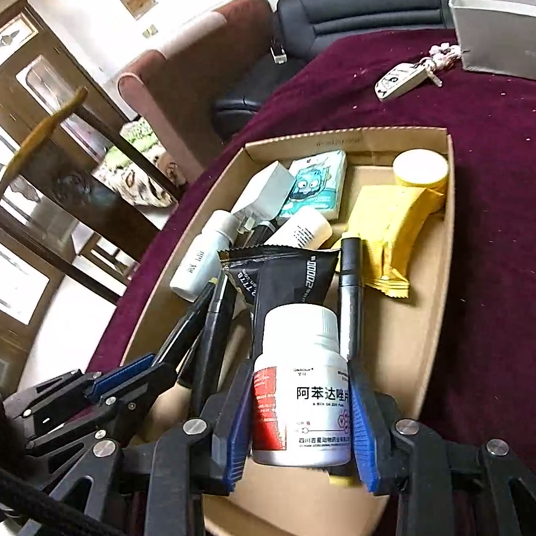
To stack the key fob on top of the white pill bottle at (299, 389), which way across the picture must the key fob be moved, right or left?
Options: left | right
left
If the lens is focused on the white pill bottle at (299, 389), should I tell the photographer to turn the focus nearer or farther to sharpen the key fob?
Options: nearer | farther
farther
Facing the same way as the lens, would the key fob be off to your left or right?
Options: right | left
right
